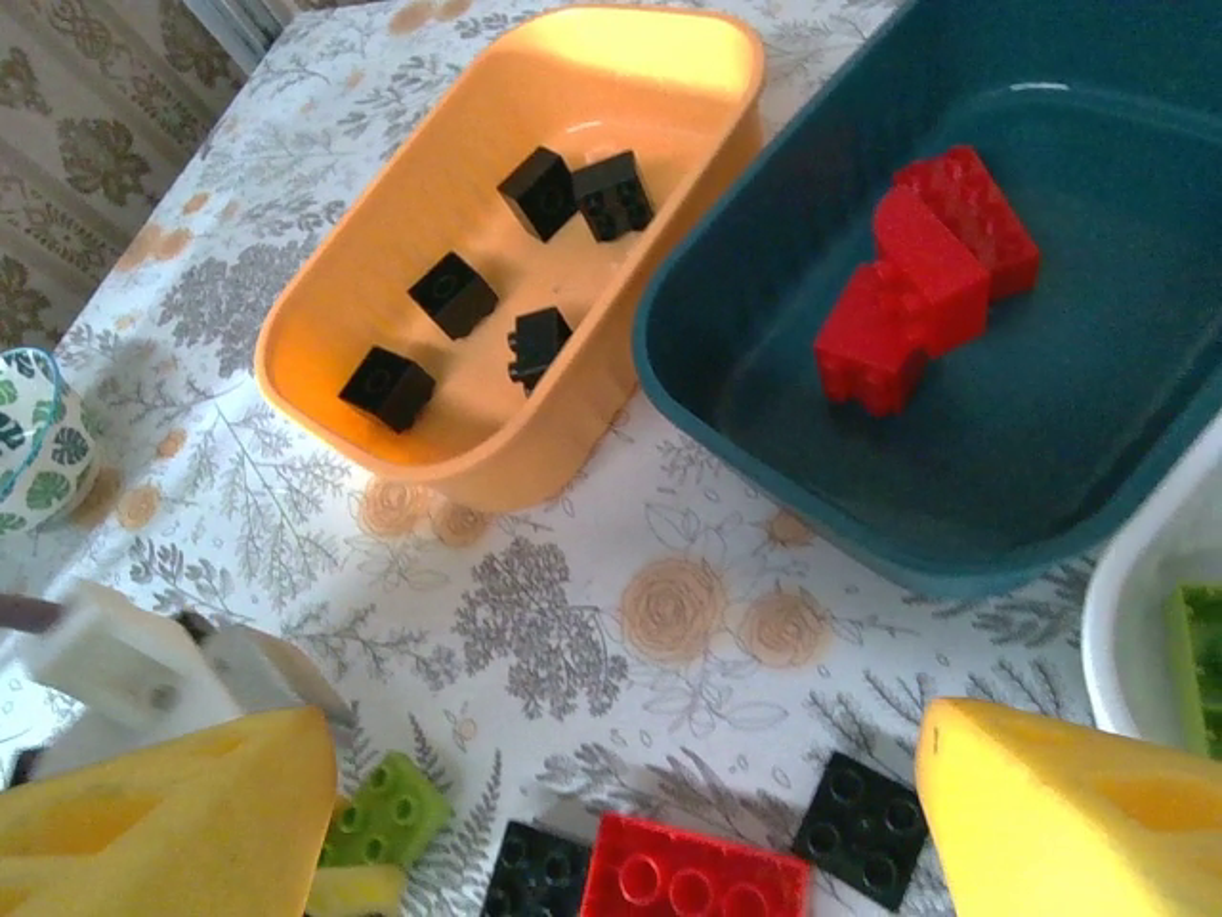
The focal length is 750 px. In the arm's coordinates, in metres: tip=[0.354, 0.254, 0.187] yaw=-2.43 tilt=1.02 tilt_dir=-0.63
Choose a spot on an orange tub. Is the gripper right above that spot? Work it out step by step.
Orange tub: pixel (592, 85)
Spot straight below the gripper: (807, 829)
Gap right in the image ≈ -0.054 m
Gap up in the image ≈ 0.350 m
Image right, in the arm's axes = (cos(yaw), sin(yaw)) = (cos(-2.43), sin(-2.43)) = (-0.757, -0.653)
Image up, in the arm's axes = (-sin(yaw), cos(yaw)) = (0.653, -0.757)
Move = gap right * image right + gap up * image up = -0.054 * (-0.757, -0.653) + 0.350 * (0.653, -0.757) = (0.269, -0.230) m
Target = tip + move = (0.354, 0.254) + (0.269, -0.230) = (0.623, 0.024) m
Length of the move = sqrt(0.269^2 + (-0.230)^2) = 0.354 m
Lined up (within 0.02 m)? 0.354 >= 0.02, so no
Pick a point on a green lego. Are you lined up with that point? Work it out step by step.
Green lego: pixel (396, 812)
Spot straight below the gripper: (807, 829)
Gap right in the image ≈ -0.143 m
Gap up in the image ≈ 0.012 m
Image right, in the arm's axes = (cos(yaw), sin(yaw)) = (cos(-2.43), sin(-2.43)) = (-0.757, -0.653)
Image up, in the arm's axes = (-sin(yaw), cos(yaw)) = (0.653, -0.757)
Move = gap right * image right + gap up * image up = -0.143 * (-0.757, -0.653) + 0.012 * (0.653, -0.757) = (0.116, 0.084) m
Target = tip + move = (0.354, 0.254) + (0.116, 0.084) = (0.470, 0.338) m
Length of the move = sqrt(0.116^2 + 0.084^2) = 0.143 m
Lined up (within 0.02 m)? 0.143 >= 0.02, so no
